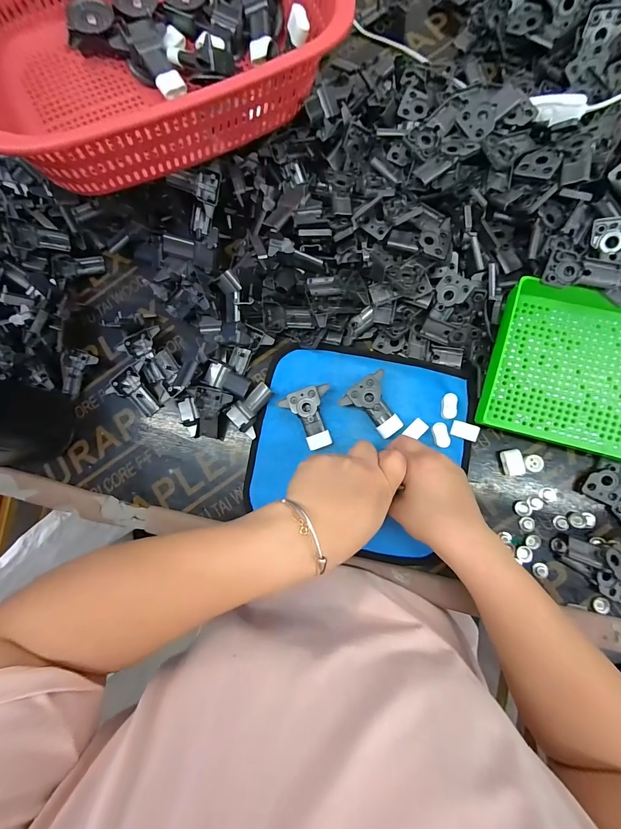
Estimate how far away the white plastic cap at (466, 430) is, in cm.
35.4
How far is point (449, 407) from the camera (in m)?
0.35
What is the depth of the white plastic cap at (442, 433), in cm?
35.3
